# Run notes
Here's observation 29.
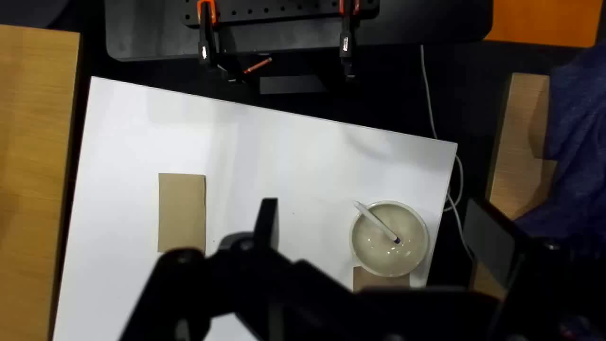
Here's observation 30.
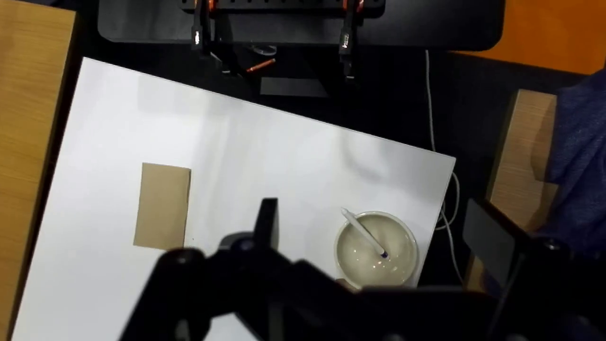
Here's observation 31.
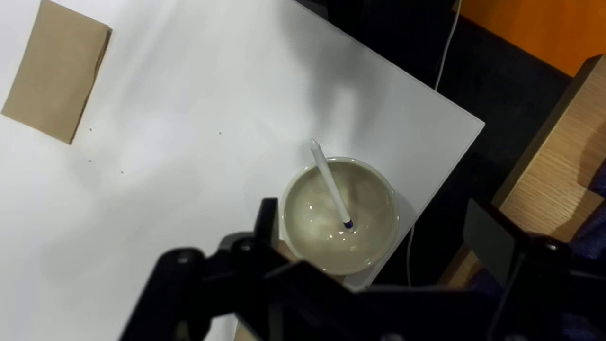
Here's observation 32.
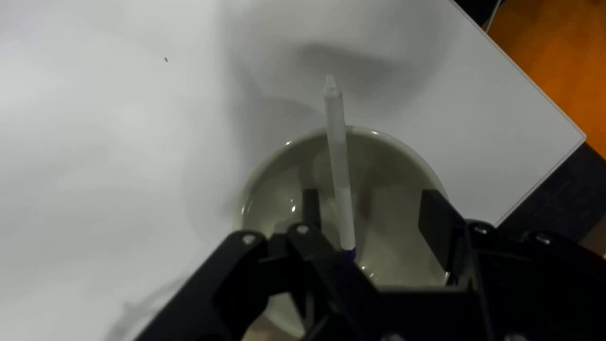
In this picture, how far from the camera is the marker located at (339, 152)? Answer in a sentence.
By my estimate, the marker located at (339, 152) is 21.6 centimetres from the camera.
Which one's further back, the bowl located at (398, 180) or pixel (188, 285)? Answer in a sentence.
Comparing the bowl located at (398, 180) with pixel (188, 285), the object at greater depth is the bowl located at (398, 180).
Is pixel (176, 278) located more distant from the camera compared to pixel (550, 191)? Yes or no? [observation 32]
no
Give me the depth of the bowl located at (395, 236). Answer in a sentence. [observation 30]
Seen from the camera, the bowl located at (395, 236) lies at a depth of 58.7 centimetres.
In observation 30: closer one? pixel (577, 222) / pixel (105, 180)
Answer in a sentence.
Between pixel (105, 180) and pixel (577, 222), the nearer to the camera turns out to be pixel (577, 222).
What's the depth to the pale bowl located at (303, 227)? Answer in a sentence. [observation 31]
The z-distance from the camera to the pale bowl located at (303, 227) is 42.8 centimetres.
